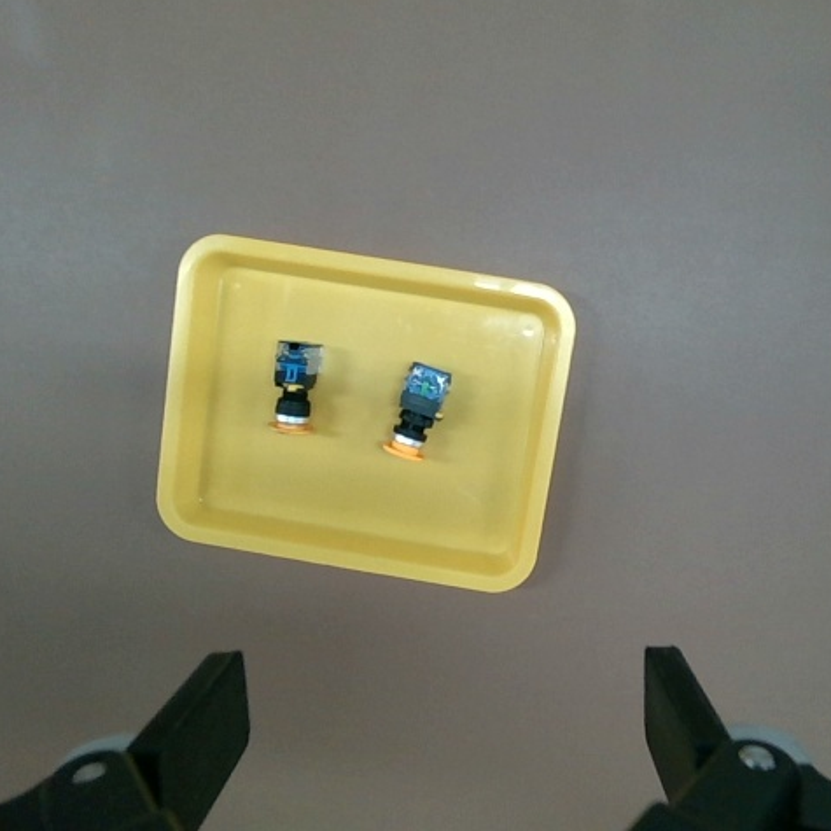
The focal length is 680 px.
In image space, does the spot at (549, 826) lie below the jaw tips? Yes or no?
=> yes
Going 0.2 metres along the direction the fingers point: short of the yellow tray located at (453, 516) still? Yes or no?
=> yes
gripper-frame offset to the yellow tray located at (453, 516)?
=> left 0.018 metres / down 0.082 metres / forward 0.432 metres
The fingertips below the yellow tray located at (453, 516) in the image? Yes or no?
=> yes
